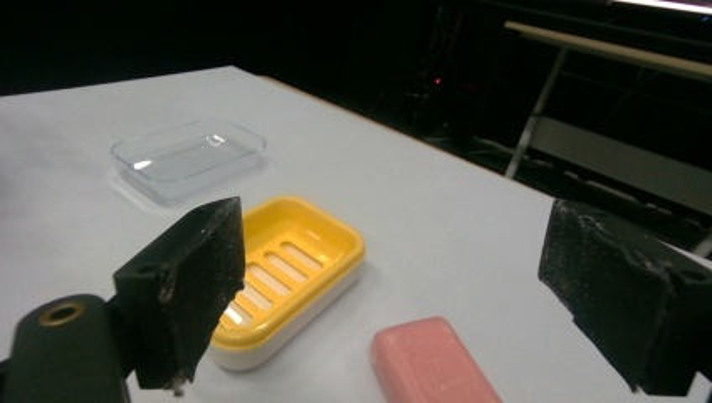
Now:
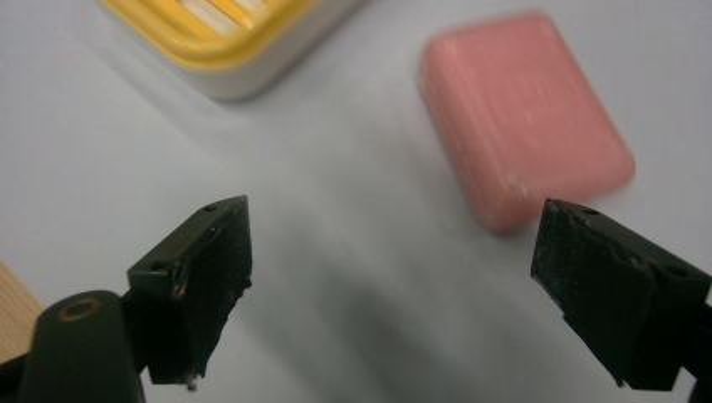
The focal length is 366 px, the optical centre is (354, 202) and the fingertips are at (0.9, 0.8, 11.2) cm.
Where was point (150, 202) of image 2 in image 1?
out of view
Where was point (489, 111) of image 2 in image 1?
[418, 382]
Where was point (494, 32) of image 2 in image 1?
[415, 328]
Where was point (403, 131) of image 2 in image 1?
[361, 397]
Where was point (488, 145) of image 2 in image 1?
out of view
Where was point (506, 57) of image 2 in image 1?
[424, 345]
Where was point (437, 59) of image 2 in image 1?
[381, 345]
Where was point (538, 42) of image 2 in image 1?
[441, 335]
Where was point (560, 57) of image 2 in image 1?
[456, 346]
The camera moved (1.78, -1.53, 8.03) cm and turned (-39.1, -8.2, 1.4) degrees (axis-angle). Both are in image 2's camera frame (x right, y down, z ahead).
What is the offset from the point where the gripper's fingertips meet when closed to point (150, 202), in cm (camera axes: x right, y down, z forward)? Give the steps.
Same point in image 1: out of view, so can't triangulate
Estimated depth: about 14.6 cm
Right of the camera = (x - centre x) * depth / focal length = (150 - 354) * 14.6 / 366 = -8.1 cm
Down from the camera = (y - centre y) * depth / focal length = (202 - 202) * 14.6 / 366 = 0.0 cm
Offset = (right, down, depth) - fingertips = (-8.1, 0.0, 14.6) - (0.9, 0.8, 11.2) = (-9.0, -0.8, 3.4) cm
Is that point where the fingertips would close? no
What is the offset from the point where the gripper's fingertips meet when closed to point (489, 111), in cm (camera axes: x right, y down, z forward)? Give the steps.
Same point in image 1: (418, 382)
Lens distortion: small
With the camera's turn undone = (418, 382) rotated by (39.1, 8.2, -1.4) degrees = (469, 117)
Shift in x = 469 - 489 = -20 px
Pixels from centre = 469 - 354 = 115 px
Depth = (focal length * move right - pixels from centre * move ahead) / shift = (366 * 1.78 - 115 * 8.03) / (-20) = (651.48 - 923.45) / (-20) = -271.97 / (-20) = 13.6 cm
Right of the camera = (x - centre x) * depth / focal length = (489 - 354) * 13.6 / 366 = 5.0 cm
Down from the camera = (y - centre y) * depth / focal length = (111 - 202) * 13.6 / 366 = -3.4 cm
Offset = (right, down, depth) - fingertips = (5.0, -3.4, 13.6) - (0.9, 0.8, 11.2) = (4.1, -4.2, 2.4) cm
Is that point where the fingertips would close? no
